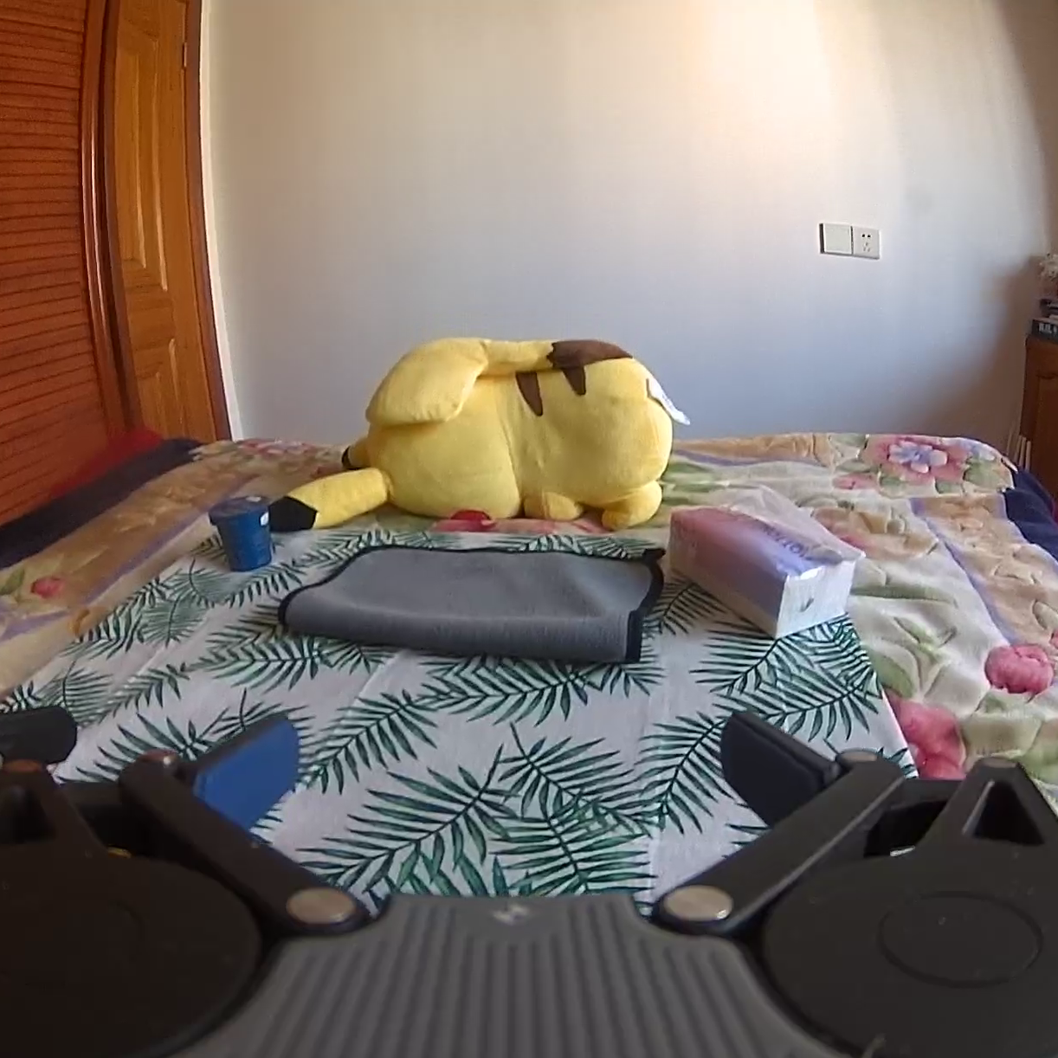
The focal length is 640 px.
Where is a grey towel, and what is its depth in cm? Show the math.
Pixel: (459, 603)
Edges: (285, 600), (649, 606)
Size in pixels = √((649 - 285)² + (606 - 600)²) = 364 px
True size ≈ 28.9 cm
Depth = focal length × true size / size in pixels = 640 × 28.9 / 364 = 50.8 cm
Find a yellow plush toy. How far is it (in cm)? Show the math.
Pixel: (545, 430)
Edges: (477, 339), (478, 510)
Size in pixels = √((478 - 477)² + (510 - 339)²) = 171 px
True size ≈ 20.9 cm
Depth = focal length × true size / size in pixels = 640 × 20.9 / 171 = 78.2 cm
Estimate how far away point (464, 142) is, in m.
1.461
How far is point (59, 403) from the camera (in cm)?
79.5
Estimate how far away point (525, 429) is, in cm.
73.6
